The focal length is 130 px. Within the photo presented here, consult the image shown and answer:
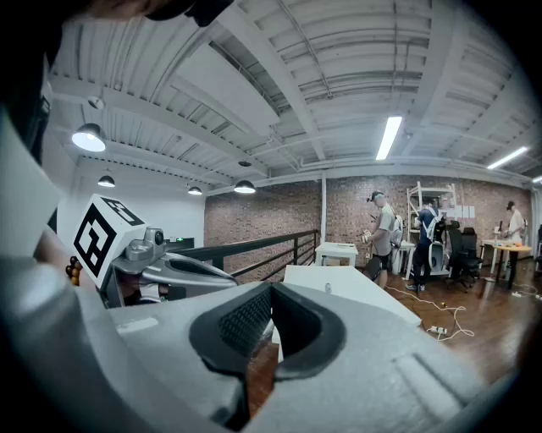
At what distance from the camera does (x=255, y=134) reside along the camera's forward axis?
232.8 cm

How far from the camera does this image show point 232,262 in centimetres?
471.3

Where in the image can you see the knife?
(328, 289)

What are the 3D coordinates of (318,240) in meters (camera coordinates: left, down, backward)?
(-1.207, 0.580, -3.191)

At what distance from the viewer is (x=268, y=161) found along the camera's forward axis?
3579 millimetres

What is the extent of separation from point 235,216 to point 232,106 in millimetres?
3773

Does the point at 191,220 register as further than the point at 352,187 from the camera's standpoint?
Yes

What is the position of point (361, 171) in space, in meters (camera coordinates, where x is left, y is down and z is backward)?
(-2.214, -1.168, -2.681)

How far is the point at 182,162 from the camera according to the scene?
3248 mm

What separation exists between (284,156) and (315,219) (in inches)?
69.56

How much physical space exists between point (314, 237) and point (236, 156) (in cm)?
267.9

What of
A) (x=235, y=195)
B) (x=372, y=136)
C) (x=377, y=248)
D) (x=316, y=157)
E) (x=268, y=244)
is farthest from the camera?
(x=235, y=195)

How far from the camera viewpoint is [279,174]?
154.82 inches

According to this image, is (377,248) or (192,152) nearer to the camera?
(377,248)

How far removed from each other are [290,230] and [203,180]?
433.8 cm

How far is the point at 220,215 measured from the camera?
513.7 cm

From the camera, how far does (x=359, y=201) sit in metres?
2.719

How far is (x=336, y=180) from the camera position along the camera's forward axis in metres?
3.017
